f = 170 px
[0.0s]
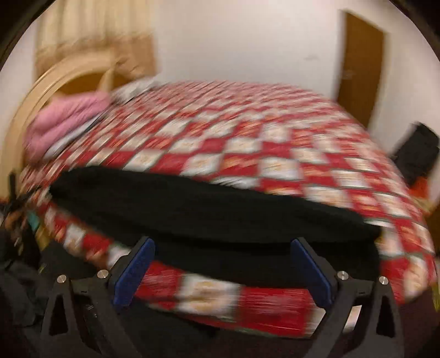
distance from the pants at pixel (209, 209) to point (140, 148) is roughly 341 millimetres
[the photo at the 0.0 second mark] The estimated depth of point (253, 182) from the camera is 347 millimetres.
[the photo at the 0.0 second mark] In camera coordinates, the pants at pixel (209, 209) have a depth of 303 millimetres.
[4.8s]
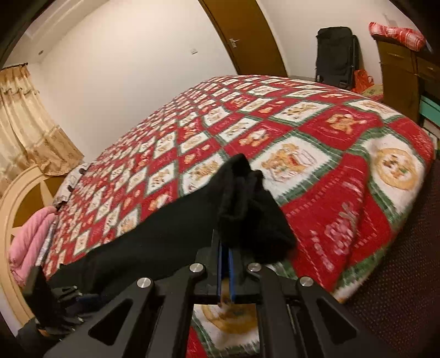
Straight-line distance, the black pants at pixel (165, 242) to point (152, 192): 177 millimetres.
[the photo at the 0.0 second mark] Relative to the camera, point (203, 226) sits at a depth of 281 millimetres.
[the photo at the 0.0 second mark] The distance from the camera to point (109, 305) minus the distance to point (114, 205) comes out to -279 millimetres.
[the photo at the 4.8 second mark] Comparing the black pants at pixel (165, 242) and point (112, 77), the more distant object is point (112, 77).
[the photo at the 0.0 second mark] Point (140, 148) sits 484 millimetres from the camera.
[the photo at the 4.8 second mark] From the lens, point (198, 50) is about 1759 millimetres away.
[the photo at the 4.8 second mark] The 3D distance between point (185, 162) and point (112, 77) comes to 2388 millimetres.
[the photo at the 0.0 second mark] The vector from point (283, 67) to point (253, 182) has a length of 2301 millimetres.
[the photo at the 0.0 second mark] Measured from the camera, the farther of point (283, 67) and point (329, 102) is point (283, 67).
